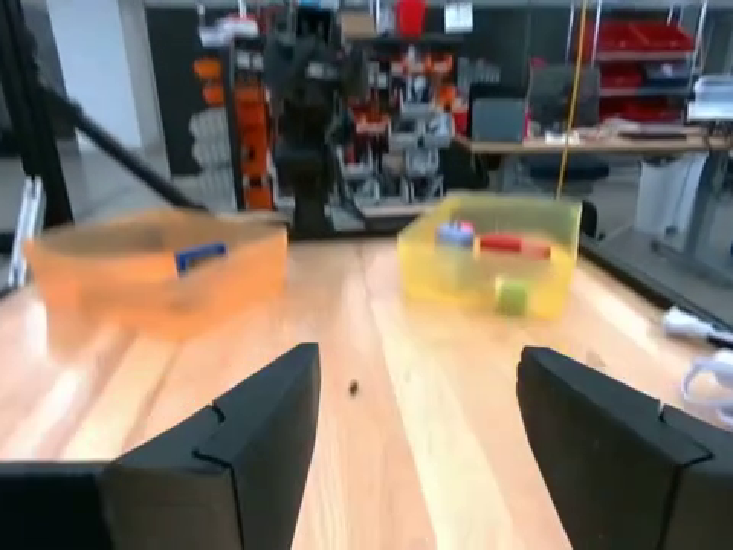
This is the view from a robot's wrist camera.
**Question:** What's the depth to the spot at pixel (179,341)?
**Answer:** approximately 472 mm

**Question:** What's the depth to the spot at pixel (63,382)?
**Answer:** approximately 409 mm

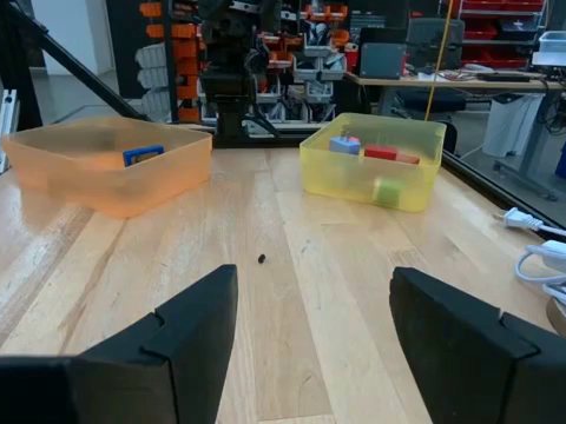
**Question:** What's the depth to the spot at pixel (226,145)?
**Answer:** approximately 725 mm

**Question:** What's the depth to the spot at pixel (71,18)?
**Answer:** approximately 4512 mm

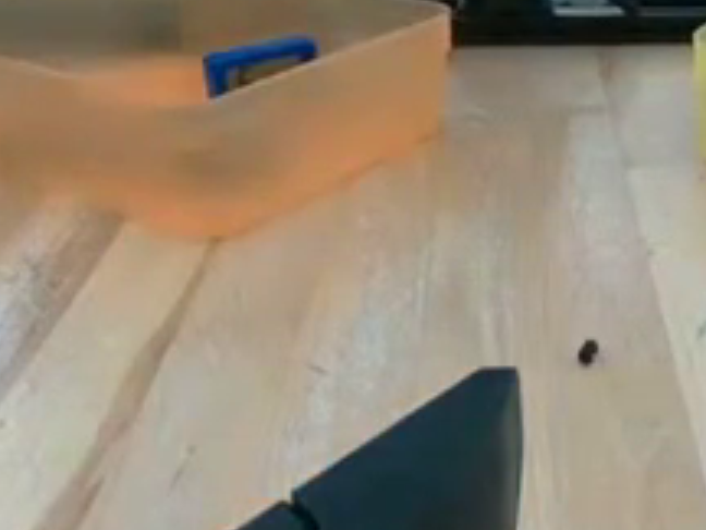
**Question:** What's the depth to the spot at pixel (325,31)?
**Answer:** approximately 641 mm

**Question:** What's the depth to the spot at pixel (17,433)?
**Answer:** approximately 384 mm

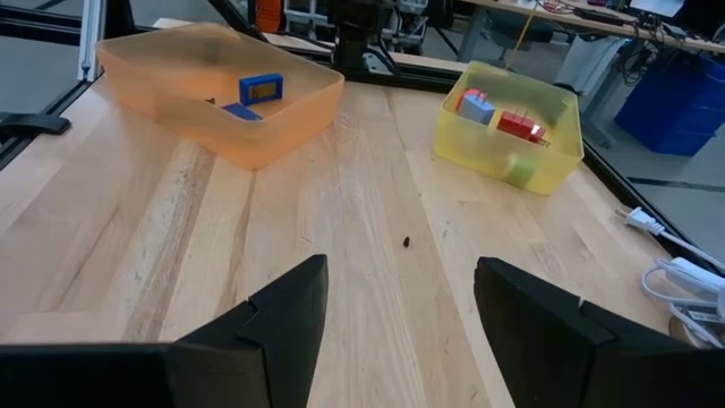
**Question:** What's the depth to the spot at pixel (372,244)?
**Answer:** approximately 358 mm

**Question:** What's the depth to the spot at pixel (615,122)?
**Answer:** approximately 3114 mm

